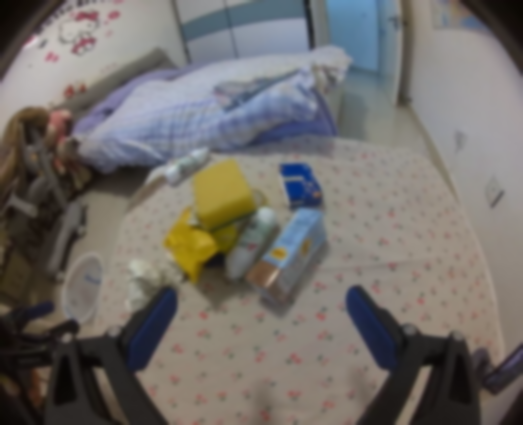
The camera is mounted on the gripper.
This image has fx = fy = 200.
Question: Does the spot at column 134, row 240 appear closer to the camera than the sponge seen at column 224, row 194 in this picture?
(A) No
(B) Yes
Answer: A

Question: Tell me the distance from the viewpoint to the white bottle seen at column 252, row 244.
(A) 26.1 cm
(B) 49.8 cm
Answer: A

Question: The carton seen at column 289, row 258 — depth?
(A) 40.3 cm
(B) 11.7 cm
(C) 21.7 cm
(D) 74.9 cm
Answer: C

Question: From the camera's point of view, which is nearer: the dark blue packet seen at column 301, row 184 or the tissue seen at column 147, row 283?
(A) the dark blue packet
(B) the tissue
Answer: B

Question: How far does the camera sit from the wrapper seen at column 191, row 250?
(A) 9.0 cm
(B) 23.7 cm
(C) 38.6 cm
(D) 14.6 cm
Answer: B

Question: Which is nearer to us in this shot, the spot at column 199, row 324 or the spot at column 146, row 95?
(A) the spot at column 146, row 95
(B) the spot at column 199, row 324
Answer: B

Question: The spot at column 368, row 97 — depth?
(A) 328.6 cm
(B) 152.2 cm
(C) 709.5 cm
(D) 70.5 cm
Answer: B

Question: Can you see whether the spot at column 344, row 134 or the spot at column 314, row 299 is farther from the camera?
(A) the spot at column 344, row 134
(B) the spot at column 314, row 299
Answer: A

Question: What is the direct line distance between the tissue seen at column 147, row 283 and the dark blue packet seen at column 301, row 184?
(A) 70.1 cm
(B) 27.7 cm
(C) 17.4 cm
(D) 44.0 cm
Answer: B

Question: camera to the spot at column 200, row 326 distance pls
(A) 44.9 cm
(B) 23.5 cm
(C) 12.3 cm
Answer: B

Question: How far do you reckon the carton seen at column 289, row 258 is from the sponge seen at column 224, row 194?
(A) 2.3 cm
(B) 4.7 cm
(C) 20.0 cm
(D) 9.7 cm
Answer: D

